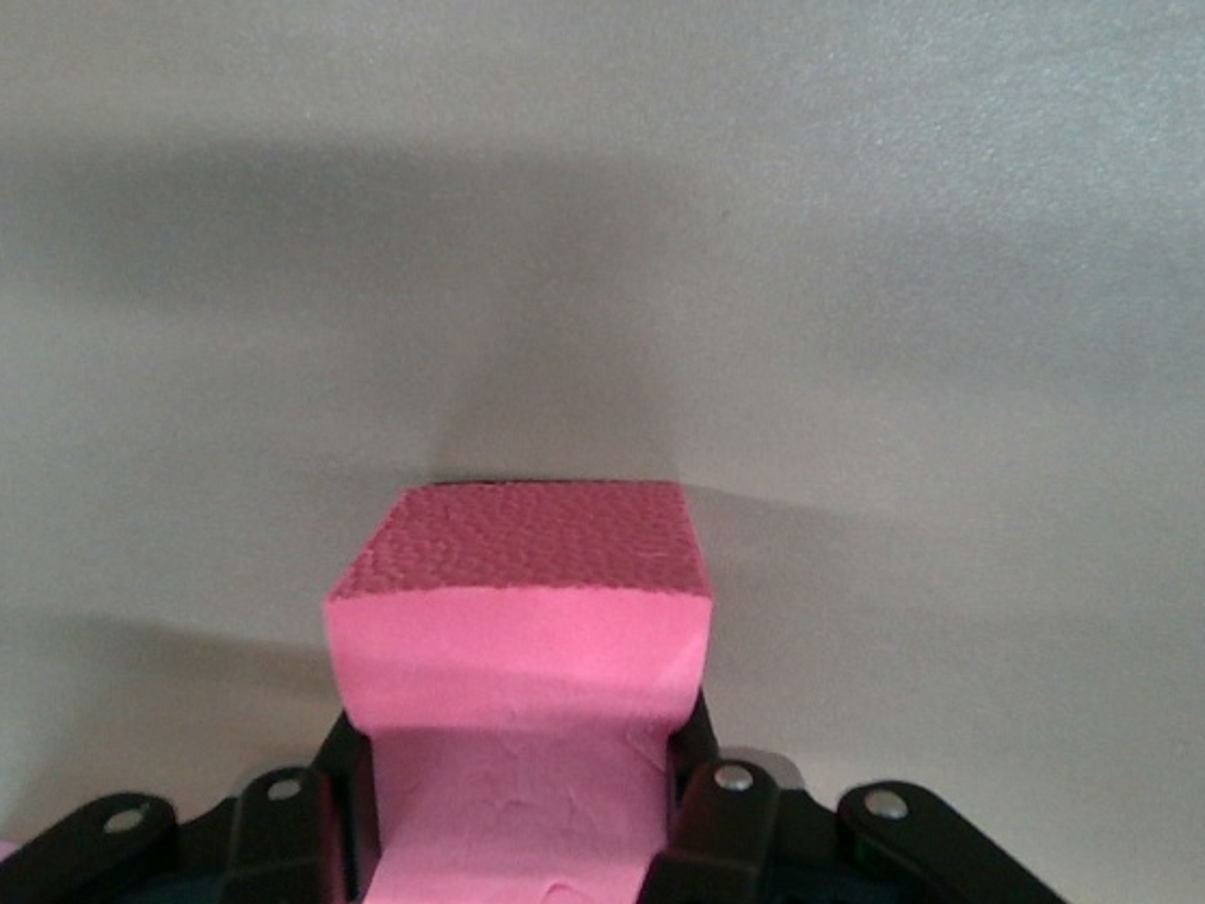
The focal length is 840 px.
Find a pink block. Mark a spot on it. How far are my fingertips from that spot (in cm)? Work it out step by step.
Where the fingertips would meet: at (529, 706), depth: about 16.4 cm
Pink block: at (520, 626), depth: about 12.9 cm
Ahead = object depth - fingertip depth = 12.9 - 16.4 = -3.5 cm
Right of the fingertips: about 0.1 cm
Down from the fingertips: about -2.5 cm
Distance = sqrt(ahead^2 + right^2 + down^2) = sqrt((-3.5)^2 + 0.1^2 + (-2.5)^2) = 4.3 cm
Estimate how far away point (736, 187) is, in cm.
16.2
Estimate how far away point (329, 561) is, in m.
0.194
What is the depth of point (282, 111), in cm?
16.7
